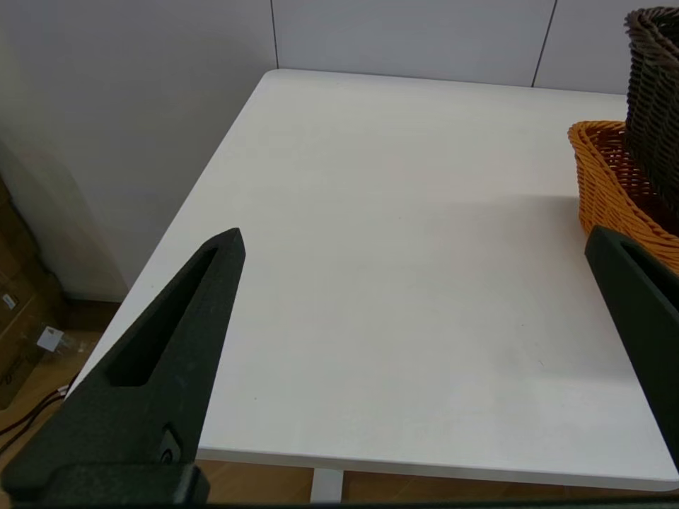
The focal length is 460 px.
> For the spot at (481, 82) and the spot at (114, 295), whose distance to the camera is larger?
spot at (114, 295)
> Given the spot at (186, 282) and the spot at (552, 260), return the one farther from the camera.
spot at (552, 260)
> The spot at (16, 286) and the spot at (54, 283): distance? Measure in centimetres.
11.1
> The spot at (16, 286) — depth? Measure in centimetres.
107.7
